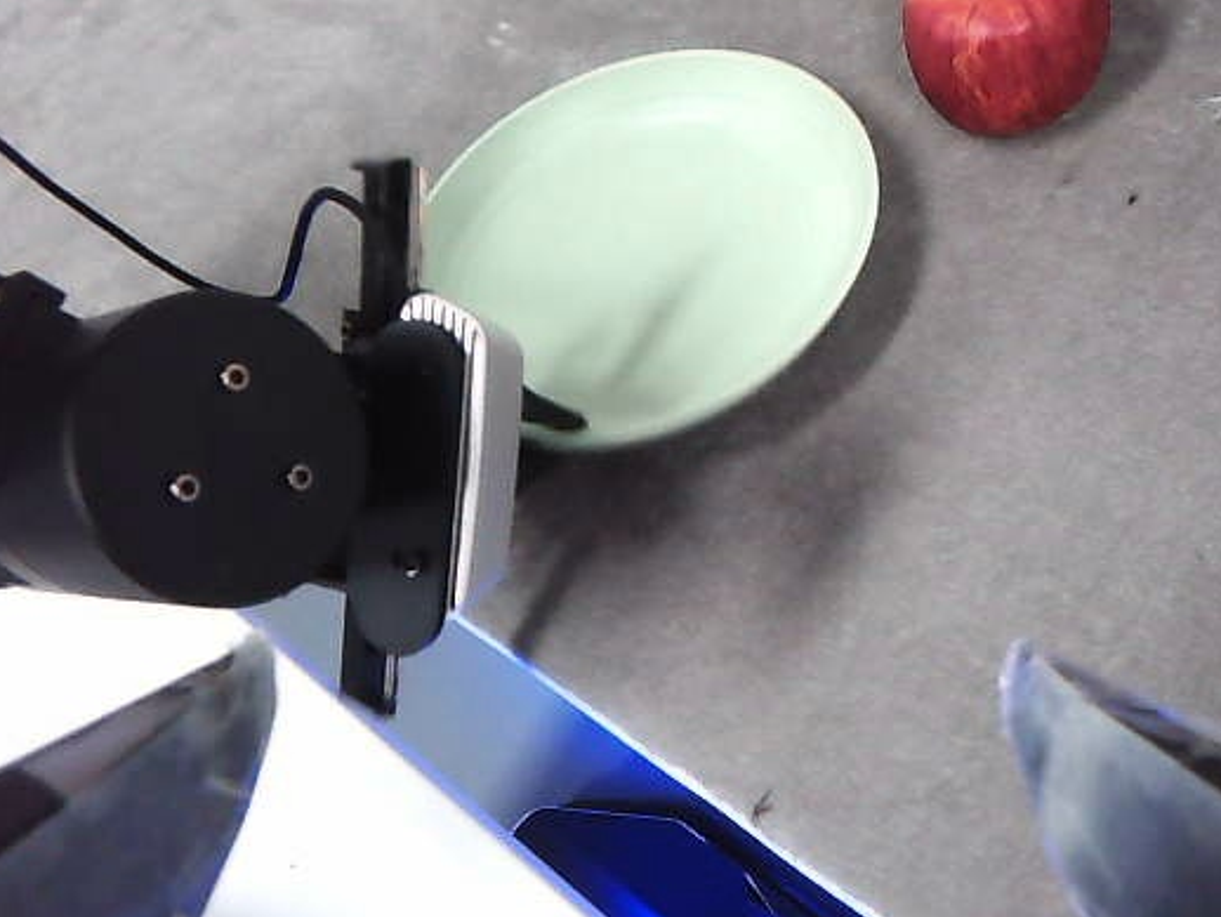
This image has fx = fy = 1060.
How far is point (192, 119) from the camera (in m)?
0.602
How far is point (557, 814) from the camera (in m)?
1.064
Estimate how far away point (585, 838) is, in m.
1.039
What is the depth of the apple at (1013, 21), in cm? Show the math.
Actual size ≈ 7.0 cm
Edges: (901, 21), (1111, 21)
Size in pixels = 1111 - 901 = 210 px
Depth = focal length × actual size / size in pixels = 1060 × 7.0 / 210 = 35.3 cm
